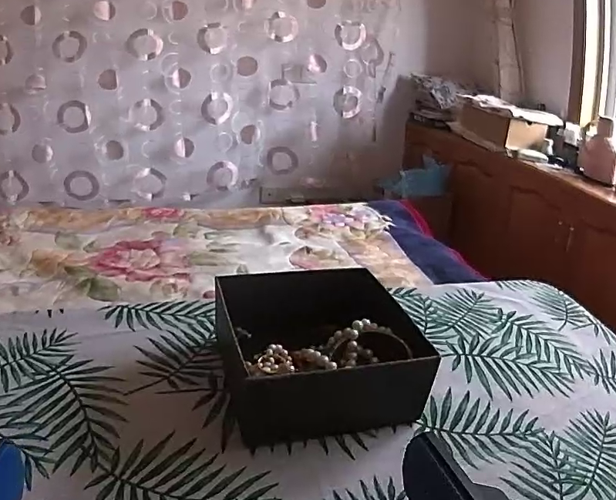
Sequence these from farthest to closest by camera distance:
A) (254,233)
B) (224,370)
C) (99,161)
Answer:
(99,161) → (254,233) → (224,370)

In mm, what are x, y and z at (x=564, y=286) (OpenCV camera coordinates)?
(896, 98, 1468)

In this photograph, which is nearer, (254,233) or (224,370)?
(224,370)

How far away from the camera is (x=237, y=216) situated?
4.814 ft

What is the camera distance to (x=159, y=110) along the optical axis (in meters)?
1.968

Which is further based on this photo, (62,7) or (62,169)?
(62,169)

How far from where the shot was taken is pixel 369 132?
2.301 m

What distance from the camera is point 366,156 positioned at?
92.04 inches

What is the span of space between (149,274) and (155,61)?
123.5 centimetres

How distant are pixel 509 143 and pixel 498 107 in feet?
0.492

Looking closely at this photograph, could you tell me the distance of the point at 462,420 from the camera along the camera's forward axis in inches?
12.42

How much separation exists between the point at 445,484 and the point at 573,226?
1.603 m

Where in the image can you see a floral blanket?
[177,253]

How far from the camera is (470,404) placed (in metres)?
0.332

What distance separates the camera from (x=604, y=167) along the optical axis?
1.500m

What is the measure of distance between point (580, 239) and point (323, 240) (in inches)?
34.36

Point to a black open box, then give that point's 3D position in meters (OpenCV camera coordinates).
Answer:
[338, 390], at (0.019, 0.083, 0.273)

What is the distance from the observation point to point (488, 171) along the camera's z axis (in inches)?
71.88

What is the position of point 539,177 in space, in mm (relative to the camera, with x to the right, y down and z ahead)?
(846, -277, 1566)
